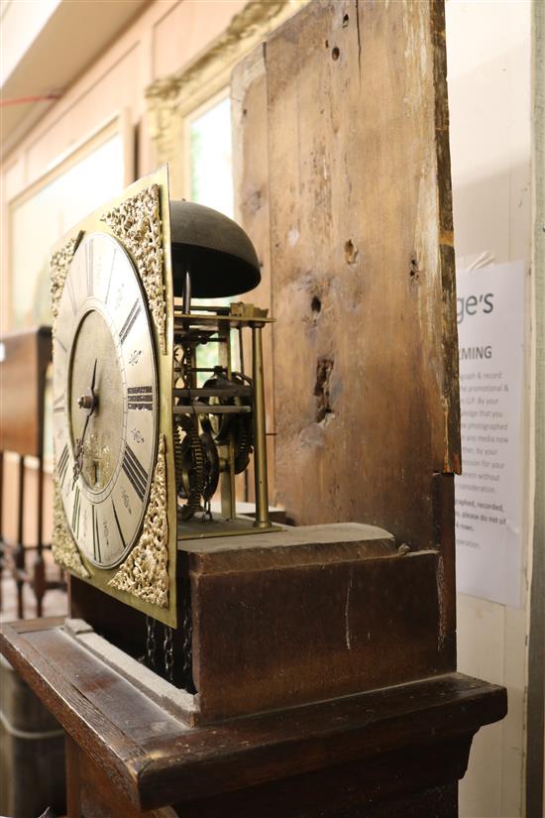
Input: Give me the depth of the brass clock dial at (104, 400).
Output: 903 millimeters
Input: The toothed gear at (188, 465): less than 2000 millimeters from camera? Reply YES or NO.
Output: YES
Input: How distant is the toothed gear at (188, 465) from the brass clock dial at (104, 400)?
Output: 80 millimeters
